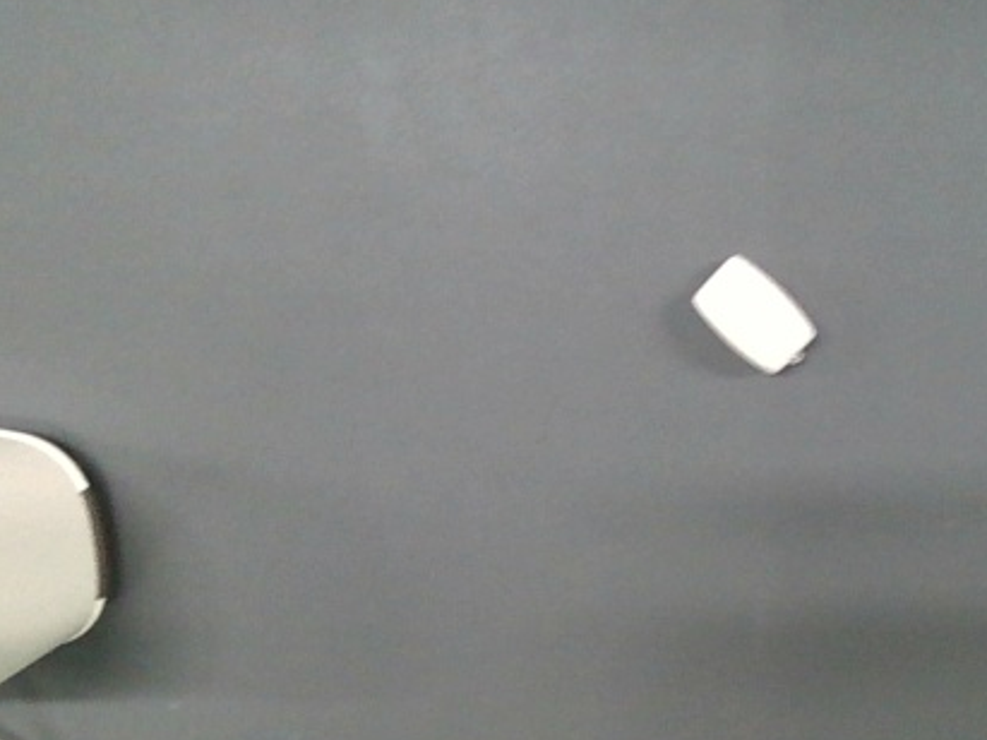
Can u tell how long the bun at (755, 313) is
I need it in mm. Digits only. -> 67
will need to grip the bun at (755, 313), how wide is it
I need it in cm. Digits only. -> 4.2
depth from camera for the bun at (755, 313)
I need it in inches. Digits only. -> 19.2
